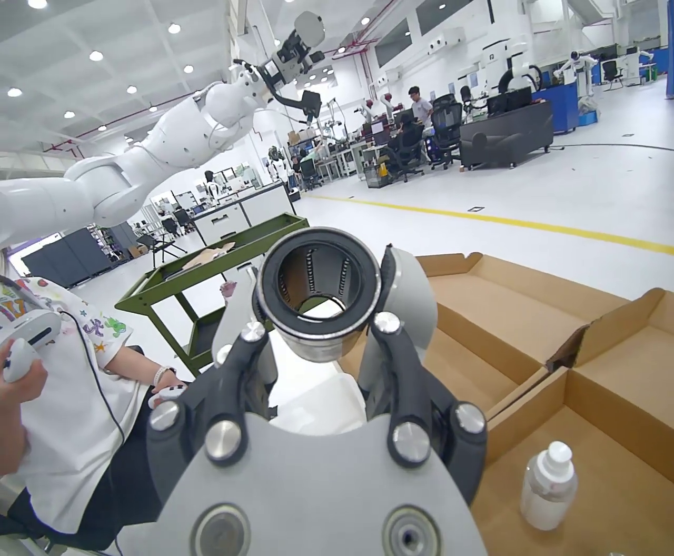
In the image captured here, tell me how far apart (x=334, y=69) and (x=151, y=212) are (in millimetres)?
5286

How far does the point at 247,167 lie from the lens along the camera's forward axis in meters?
5.867

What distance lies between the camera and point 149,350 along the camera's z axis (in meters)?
2.162

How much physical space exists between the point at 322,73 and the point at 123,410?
23.855 feet

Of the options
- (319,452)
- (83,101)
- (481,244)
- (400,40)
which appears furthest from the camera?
(400,40)

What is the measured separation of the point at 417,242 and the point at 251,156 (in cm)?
519.9

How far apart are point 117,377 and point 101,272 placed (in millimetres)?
5531

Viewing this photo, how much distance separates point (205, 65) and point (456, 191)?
5.943 metres

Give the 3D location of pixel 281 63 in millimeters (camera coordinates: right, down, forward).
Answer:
(-91, -401, 487)

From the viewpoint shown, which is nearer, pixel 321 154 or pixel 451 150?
pixel 451 150

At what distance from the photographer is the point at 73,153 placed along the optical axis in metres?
5.719

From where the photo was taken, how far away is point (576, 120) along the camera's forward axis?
3.043 metres

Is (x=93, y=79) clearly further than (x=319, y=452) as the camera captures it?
Yes

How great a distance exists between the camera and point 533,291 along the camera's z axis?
18.72 inches

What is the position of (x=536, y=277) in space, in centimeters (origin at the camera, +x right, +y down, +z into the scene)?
(42.5, 2.4, 48.8)

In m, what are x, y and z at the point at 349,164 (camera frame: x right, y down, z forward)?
(0.500, -2.400, 5.927)

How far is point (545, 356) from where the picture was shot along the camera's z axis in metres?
0.297

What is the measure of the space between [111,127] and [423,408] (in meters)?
8.470

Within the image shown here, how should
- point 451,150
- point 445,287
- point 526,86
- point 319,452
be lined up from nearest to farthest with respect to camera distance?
point 319,452 → point 445,287 → point 526,86 → point 451,150

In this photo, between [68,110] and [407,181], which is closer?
[407,181]

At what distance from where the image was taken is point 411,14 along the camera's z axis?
5.235m

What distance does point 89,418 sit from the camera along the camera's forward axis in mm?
524

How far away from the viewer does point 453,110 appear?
3.682m
